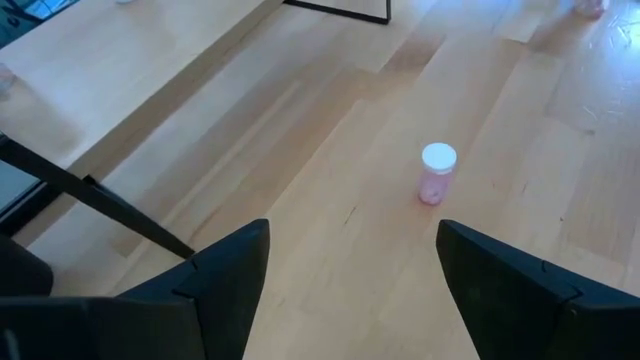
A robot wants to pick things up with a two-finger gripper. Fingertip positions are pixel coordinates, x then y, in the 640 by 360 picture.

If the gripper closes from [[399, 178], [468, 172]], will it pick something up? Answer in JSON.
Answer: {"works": true}

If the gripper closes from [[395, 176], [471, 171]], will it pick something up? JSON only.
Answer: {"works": true}

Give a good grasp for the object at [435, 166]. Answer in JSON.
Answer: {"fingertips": [[406, 172], [463, 183]]}

